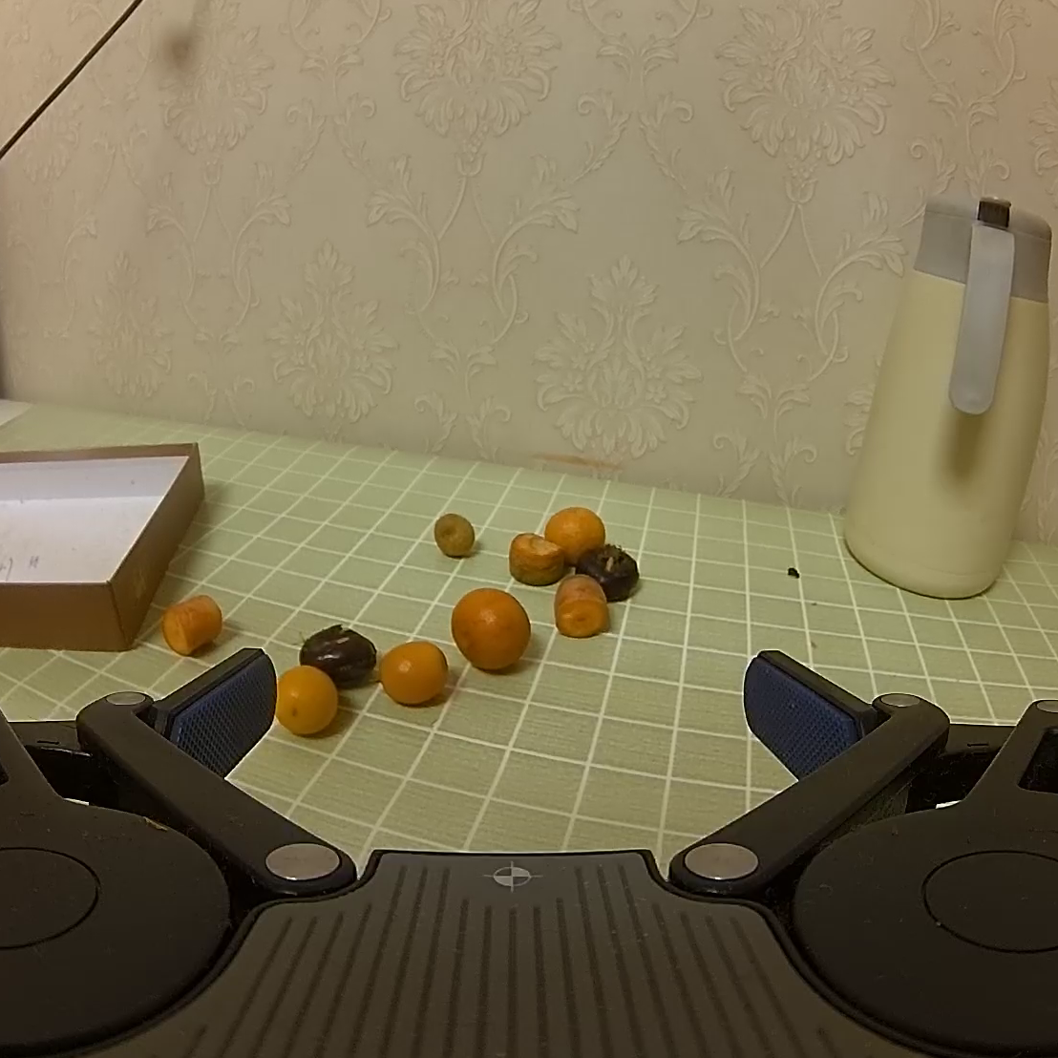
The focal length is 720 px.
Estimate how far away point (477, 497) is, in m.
0.56
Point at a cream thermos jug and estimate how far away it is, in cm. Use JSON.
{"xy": [955, 408], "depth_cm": 35.3}
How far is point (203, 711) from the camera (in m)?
0.10
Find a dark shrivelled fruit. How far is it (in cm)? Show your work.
Pixel: (339, 653)
Opposite edges: (309, 636), (373, 675)
Apparent span = √((373 − 309)² + (675 − 636)²) = 75 px
Actual span ≈ 3.9 cm
Depth = focal length × actual span ÷ apparent span = 720 × 3.9 ÷ 75 = 37.4 cm
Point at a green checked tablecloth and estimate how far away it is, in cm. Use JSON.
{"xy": [609, 761], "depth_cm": 31.5}
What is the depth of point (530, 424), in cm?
62.7
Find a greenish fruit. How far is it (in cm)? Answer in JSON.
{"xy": [454, 535], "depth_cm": 47.2}
